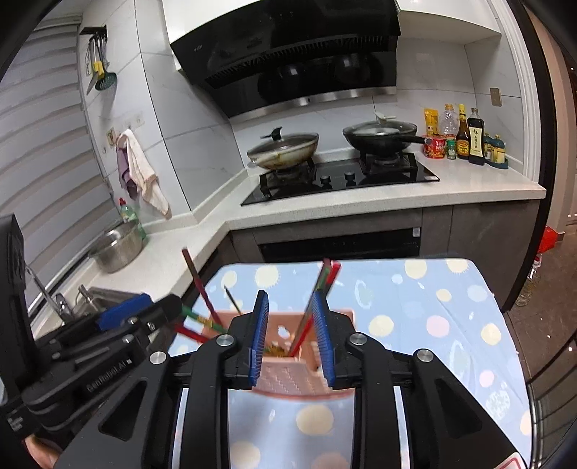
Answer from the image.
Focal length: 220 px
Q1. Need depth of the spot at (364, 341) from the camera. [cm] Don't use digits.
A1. seven centimetres

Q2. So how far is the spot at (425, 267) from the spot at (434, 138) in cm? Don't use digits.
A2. seventy-seven centimetres

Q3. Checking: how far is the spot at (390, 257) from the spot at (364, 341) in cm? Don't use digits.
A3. seventy-six centimetres

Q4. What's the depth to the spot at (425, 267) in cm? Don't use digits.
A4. forty-two centimetres

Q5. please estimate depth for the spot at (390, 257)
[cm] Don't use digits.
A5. seventy-five centimetres

